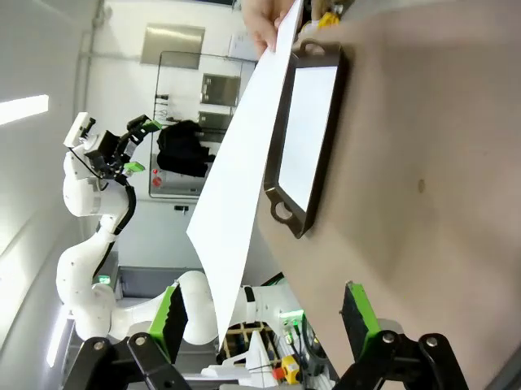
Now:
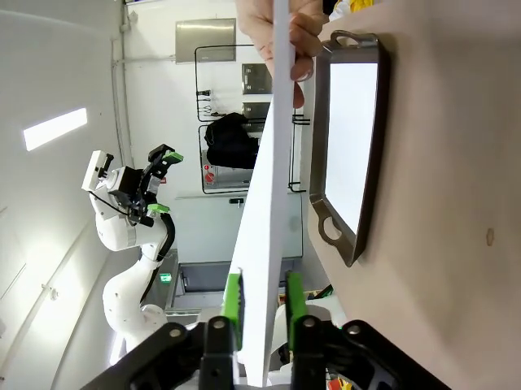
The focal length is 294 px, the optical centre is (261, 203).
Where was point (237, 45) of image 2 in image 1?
[202, 54]
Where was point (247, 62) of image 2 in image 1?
[208, 73]
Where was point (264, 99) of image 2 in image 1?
[220, 110]
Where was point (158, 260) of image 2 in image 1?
[116, 233]
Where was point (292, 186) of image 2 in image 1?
hidden
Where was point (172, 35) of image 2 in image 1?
[141, 36]
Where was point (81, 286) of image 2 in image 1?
[24, 274]
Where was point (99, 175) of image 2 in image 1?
[81, 134]
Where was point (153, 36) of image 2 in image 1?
[123, 35]
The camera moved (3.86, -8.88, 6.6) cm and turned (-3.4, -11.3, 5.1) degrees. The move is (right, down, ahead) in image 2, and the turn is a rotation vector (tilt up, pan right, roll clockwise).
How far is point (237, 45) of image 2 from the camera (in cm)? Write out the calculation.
Match in image 1: (202, 54)
Lens distortion: too large to triangulate
Depth by eye ≈ 369.8 cm
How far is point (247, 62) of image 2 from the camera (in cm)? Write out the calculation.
Match in image 1: (208, 73)
Lens distortion: too large to triangulate
Depth by eye ≈ 379.7 cm
